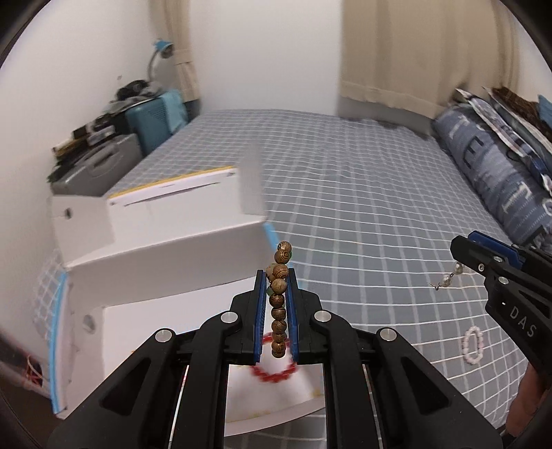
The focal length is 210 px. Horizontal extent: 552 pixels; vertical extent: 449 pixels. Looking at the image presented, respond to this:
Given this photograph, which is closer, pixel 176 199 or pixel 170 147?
pixel 176 199

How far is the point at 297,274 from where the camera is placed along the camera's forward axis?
35.9cm

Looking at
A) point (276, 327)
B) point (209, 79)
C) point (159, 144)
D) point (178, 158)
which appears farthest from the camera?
point (209, 79)

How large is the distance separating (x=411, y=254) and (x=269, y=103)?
1.072 meters

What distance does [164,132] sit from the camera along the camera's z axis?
36.49 inches

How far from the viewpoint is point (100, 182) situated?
62.3 cm

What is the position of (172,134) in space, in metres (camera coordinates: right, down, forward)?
(-0.562, -0.505, 0.993)

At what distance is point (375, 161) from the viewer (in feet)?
2.420

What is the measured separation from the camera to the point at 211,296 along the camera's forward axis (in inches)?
12.73

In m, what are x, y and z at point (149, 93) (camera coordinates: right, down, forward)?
(-0.649, -0.688, 0.791)

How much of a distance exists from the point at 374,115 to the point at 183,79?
1.093 m

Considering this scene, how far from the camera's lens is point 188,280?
308 millimetres

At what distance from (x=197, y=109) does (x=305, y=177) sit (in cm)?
98.8

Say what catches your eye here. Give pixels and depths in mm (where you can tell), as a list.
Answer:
- wooden bead bracelet (278, 304)
- white box (166, 248): 255 mm

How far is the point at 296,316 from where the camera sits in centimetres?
7.6

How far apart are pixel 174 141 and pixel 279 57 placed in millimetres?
710

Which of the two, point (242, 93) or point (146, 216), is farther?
point (242, 93)

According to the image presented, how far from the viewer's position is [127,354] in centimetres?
22.9
